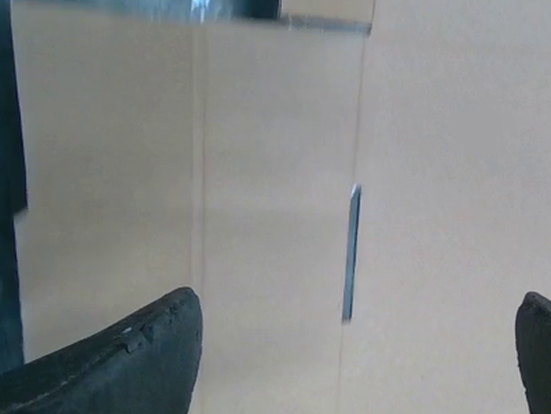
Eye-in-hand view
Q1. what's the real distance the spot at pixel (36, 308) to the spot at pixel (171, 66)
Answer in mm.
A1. 97 millimetres

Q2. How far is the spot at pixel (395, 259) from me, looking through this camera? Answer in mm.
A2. 255 millimetres

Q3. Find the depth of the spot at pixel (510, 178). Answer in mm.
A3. 262 millimetres

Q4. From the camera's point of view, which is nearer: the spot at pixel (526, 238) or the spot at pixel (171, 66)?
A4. the spot at pixel (171, 66)

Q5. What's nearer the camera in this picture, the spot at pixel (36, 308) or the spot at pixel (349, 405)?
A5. the spot at pixel (36, 308)

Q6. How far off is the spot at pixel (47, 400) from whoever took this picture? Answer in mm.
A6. 82 millimetres

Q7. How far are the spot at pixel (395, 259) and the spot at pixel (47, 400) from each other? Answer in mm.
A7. 192 millimetres

